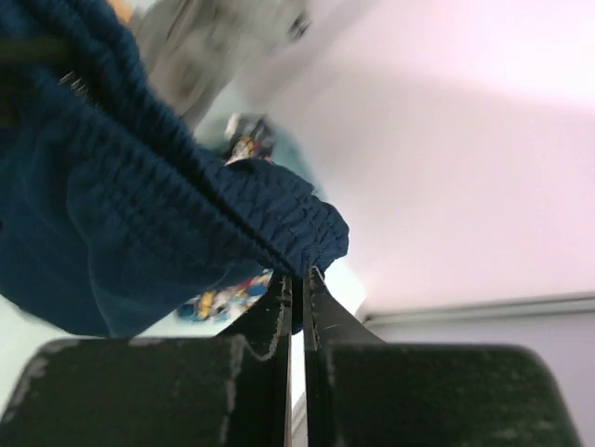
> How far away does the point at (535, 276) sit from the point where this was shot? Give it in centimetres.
The camera is 65.4 centimetres from the point at (535, 276).
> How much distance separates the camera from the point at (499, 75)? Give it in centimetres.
52.5 centimetres, roughly.
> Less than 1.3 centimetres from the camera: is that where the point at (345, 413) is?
no
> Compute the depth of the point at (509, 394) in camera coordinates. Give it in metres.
It's about 0.031 metres away.
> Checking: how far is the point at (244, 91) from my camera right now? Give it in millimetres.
765 millimetres.
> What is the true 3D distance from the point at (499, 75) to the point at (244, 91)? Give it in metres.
Estimated: 0.480 metres.
